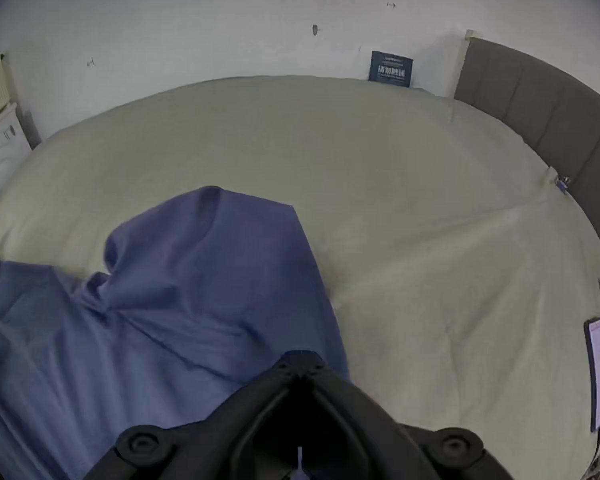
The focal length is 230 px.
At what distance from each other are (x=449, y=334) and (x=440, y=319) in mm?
15

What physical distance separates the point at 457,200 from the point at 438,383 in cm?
20.5

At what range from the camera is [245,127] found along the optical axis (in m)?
0.331

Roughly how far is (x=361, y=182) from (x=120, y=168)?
0.352m

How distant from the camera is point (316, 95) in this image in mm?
475

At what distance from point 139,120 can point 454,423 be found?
0.740 metres

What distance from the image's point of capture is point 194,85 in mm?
678

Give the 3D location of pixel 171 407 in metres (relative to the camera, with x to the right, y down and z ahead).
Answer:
(-0.084, 0.105, 0.103)

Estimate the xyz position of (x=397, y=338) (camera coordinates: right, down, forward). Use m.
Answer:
(0.066, 0.067, 0.136)

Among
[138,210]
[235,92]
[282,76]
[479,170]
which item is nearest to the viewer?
[138,210]

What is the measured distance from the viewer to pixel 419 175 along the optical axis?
0.824 ft

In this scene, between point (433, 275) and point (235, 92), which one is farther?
point (235, 92)

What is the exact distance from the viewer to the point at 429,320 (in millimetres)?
142

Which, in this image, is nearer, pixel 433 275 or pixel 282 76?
pixel 433 275

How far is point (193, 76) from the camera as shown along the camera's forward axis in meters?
0.695

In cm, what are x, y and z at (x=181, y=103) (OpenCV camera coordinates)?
(-31.5, -36.6, 48.3)

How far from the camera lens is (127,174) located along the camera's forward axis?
25.7 cm

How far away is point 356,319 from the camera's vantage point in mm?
145

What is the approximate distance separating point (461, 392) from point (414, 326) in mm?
63

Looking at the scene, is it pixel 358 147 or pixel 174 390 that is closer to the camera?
pixel 174 390

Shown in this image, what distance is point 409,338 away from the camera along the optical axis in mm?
135

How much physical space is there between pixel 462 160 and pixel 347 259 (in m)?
0.289

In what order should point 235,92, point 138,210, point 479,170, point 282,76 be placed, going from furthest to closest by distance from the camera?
point 282,76 → point 235,92 → point 479,170 → point 138,210
